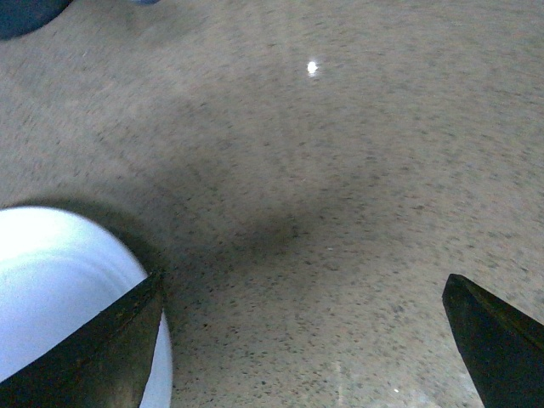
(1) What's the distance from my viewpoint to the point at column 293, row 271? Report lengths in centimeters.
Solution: Around 23.1 cm
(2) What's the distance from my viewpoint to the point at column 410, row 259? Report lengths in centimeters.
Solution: Around 22.5 cm
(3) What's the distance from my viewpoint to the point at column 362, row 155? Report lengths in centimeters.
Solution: Around 24.9 cm
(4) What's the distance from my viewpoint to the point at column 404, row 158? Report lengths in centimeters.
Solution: Around 24.5 cm
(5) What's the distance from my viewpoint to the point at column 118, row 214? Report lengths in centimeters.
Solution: Around 25.7 cm
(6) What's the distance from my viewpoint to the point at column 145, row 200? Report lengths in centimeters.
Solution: Around 25.8 cm
